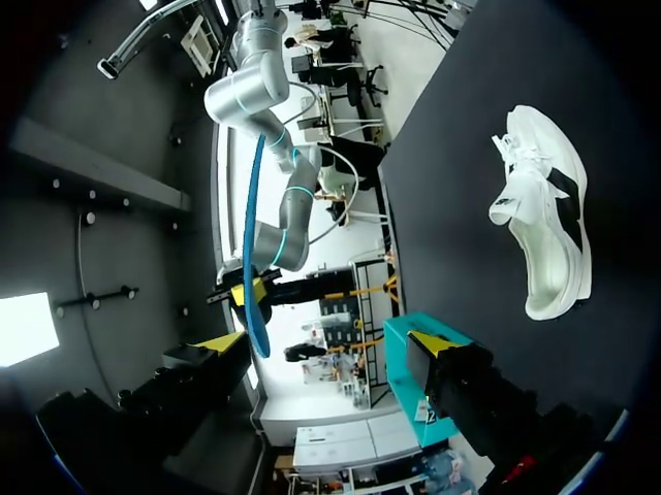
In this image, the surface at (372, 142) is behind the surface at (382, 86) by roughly 2.9 ft.
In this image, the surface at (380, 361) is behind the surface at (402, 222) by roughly 7.6 ft.
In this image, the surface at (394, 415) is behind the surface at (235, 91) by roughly 7.3 ft.
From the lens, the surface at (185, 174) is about 9.4 ft away.
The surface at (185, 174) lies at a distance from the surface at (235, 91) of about 11.4 ft.
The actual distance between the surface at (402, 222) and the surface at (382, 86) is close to 8.6 ft.
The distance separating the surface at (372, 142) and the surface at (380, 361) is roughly 11.7 ft.
